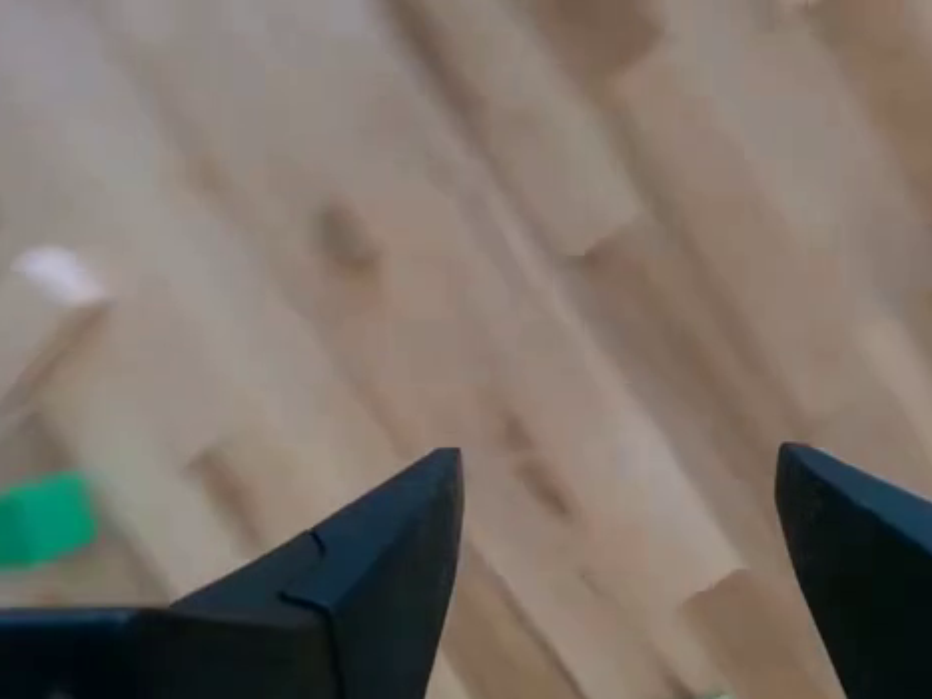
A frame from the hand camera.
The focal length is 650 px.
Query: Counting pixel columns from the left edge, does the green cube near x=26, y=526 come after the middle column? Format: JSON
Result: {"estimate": "no"}
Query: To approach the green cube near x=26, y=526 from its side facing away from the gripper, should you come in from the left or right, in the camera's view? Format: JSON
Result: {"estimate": "left"}
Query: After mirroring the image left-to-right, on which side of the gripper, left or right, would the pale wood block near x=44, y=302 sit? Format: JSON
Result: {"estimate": "right"}
